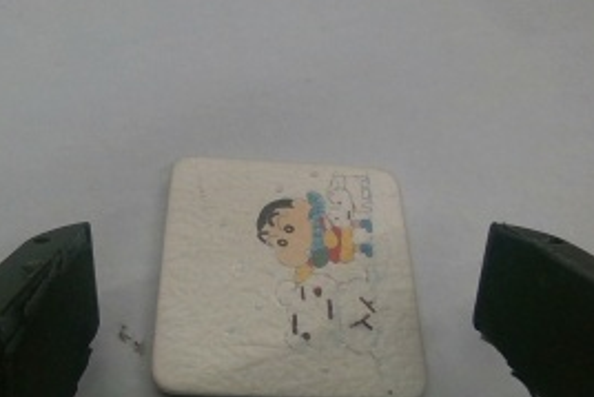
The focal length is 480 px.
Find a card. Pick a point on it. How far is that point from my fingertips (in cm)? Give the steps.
Where the fingertips would meet: at (280, 250), depth ≈ 11.2 cm
Card: at (287, 322), depth ≈ 10.3 cm
Forward = object depth - fingertip depth = 10.3 - 11.2 = -0.9 cm
Right of the fingertips ≈ 0.1 cm
Down from the fingertips ≈ 1.5 cm
Straight-line distance = √(forward² + right² + down²) = √((-0.9)² + 0.1² + 1.5²) = 1.8 cm
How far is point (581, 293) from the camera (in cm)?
7.0
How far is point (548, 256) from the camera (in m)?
0.076
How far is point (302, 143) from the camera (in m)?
0.135
